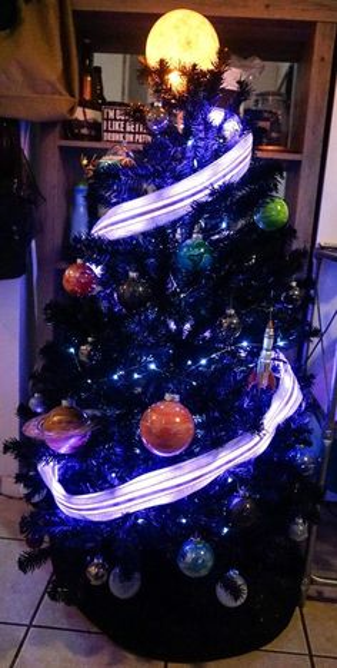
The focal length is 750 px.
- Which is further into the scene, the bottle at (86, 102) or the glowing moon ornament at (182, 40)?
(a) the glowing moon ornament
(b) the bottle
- (b)
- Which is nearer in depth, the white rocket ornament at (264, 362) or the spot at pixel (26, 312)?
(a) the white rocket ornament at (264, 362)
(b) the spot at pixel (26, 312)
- (a)
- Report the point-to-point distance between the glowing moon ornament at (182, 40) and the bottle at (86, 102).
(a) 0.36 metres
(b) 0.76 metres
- (a)
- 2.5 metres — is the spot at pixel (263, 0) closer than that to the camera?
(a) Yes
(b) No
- (a)
